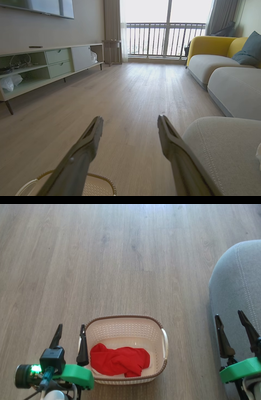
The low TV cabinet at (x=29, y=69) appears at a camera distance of 123.0 cm.
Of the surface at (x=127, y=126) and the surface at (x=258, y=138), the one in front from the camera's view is the surface at (x=258, y=138).
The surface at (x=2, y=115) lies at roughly 114.0 cm from the camera.
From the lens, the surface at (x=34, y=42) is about 159.3 cm away.
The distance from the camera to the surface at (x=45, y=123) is 103.6 cm.
